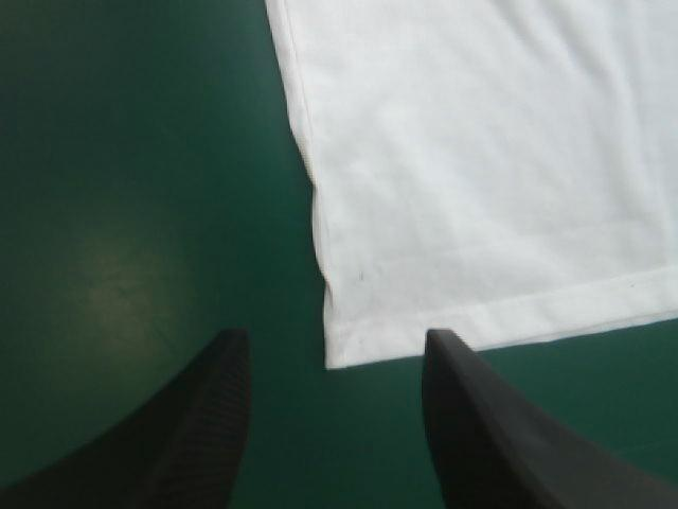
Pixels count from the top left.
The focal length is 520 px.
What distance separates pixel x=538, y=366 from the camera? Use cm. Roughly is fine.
26
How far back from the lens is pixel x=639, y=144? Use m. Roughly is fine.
0.25
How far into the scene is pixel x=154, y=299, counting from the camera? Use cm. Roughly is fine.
25
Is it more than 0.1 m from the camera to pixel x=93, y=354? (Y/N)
Y.
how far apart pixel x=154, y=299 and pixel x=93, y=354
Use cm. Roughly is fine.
4
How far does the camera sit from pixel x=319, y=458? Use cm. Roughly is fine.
26
